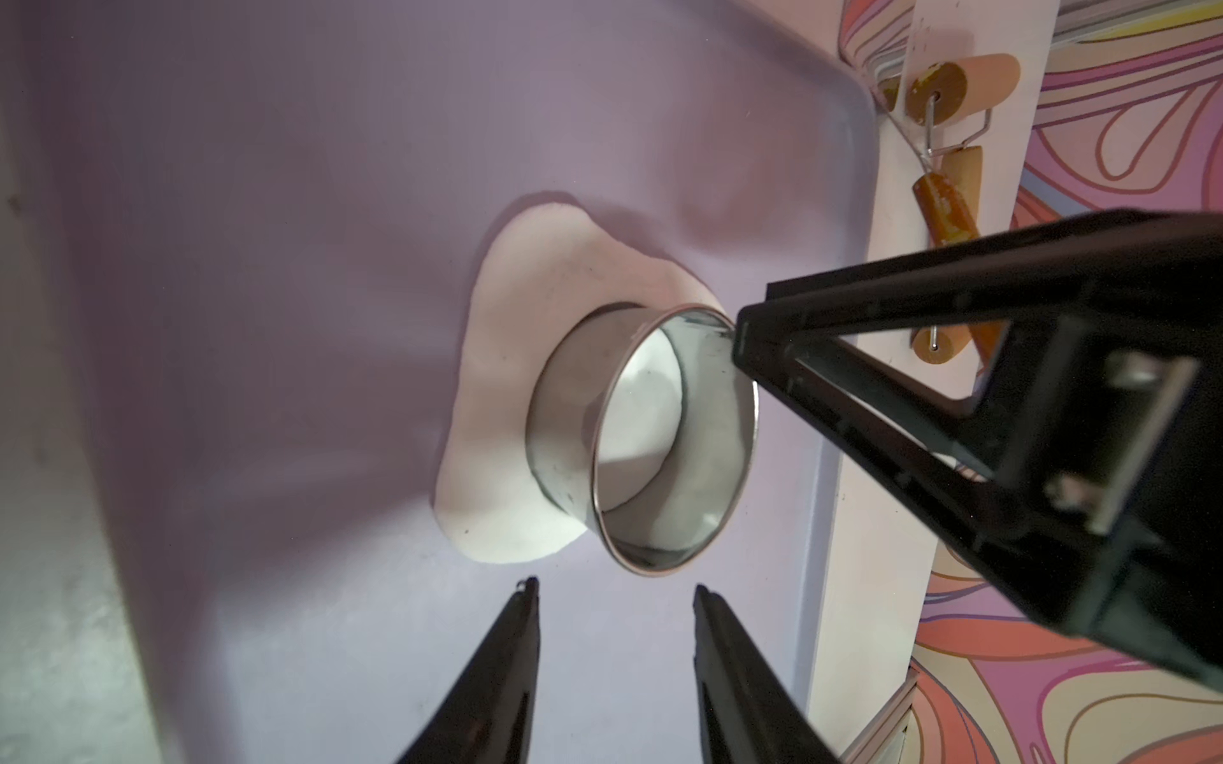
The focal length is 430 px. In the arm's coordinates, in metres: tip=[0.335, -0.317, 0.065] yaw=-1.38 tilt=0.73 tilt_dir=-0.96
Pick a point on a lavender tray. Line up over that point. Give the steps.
Lavender tray: at (264, 265)
Spot straight below the gripper: (515, 527)
Gap right in the image ~ -0.050 m
Gap up in the image ~ 0.072 m
Image right, in the arm's axes = (cos(yaw), sin(yaw)) = (cos(-1.38), sin(-1.38)) = (0.190, -0.982)
Image up, in the arm's axes = (-sin(yaw), cos(yaw)) = (0.982, 0.190)
Move = gap right * image right + gap up * image up = -0.050 * (0.190, -0.982) + 0.072 * (0.982, 0.190) = (0.061, 0.063) m
New position = tip + move = (0.335, -0.317) + (0.061, 0.063) = (0.396, -0.254) m
Length of the move = sqrt(0.061**2 + 0.063**2) = 0.088 m
Lined up to begin with (within 0.02 m)? 0.088 >= 0.02, so no
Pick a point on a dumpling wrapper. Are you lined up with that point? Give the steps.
Dumpling wrapper: at (645, 396)
Spot straight below the gripper: (515, 527)
Gap right in the image ~ 0.051 m
Gap up in the image ~ 0.032 m
Image right, in the arm's axes = (cos(yaw), sin(yaw)) = (cos(-1.38), sin(-1.38)) = (0.190, -0.982)
Image up, in the arm's axes = (-sin(yaw), cos(yaw)) = (0.982, 0.190)
Move = gap right * image right + gap up * image up = 0.051 * (0.190, -0.982) + 0.032 * (0.982, 0.190) = (0.041, -0.044) m
New position = tip + move = (0.335, -0.317) + (0.041, -0.044) = (0.376, -0.361) m
Length of the move = sqrt(0.041**2 + (-0.044)**2) = 0.060 m
Lined up (within 0.02 m)? 0.060 >= 0.02, so no
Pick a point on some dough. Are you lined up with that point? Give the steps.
Dough: at (504, 396)
Spot straight below the gripper: (515, 527)
Gap right in the image ~ -0.001 m
Gap up in the image ~ 0.040 m
Image right, in the arm's axes = (cos(yaw), sin(yaw)) = (cos(-1.38), sin(-1.38)) = (0.190, -0.982)
Image up, in the arm's axes = (-sin(yaw), cos(yaw)) = (0.982, 0.190)
Move = gap right * image right + gap up * image up = -0.001 * (0.190, -0.982) + 0.040 * (0.982, 0.190) = (0.039, 0.009) m
New position = tip + move = (0.335, -0.317) + (0.039, 0.009) = (0.374, -0.308) m
Length of the move = sqrt(0.039**2 + 0.009**2) = 0.040 m
Lined up (within 0.02 m)? 0.040 >= 0.02, so no
